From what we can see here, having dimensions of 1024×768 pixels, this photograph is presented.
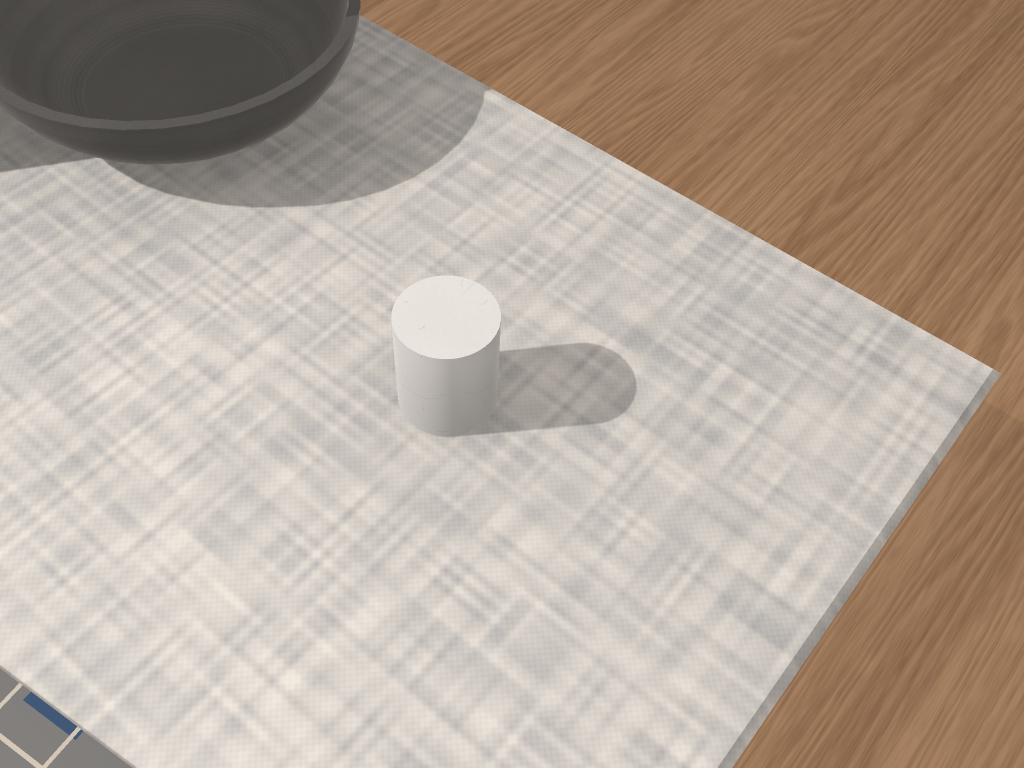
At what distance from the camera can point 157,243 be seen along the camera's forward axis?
0.249 metres

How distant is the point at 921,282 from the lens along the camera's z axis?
1.451 m

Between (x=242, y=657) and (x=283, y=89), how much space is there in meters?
0.128

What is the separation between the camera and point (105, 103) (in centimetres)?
27.2

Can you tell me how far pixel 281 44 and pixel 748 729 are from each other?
214 mm

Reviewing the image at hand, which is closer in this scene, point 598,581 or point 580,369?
point 598,581

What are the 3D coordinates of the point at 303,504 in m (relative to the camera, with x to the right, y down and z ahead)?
(-0.042, 0.024, 0.208)

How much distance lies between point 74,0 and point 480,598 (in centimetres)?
20.3

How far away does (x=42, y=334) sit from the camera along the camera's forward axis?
9.10 inches

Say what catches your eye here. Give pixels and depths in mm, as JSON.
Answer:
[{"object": "cap", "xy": [446, 354], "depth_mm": 198}]

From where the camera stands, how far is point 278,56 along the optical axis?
286mm

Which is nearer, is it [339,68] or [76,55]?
[339,68]

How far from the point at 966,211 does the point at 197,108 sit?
4.879ft

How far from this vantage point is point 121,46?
0.287 m

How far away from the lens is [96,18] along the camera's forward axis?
0.939 ft

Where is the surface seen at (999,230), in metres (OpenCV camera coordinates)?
(0.711, -0.224, 1.519)

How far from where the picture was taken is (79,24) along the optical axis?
283mm

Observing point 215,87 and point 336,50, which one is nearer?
point 336,50
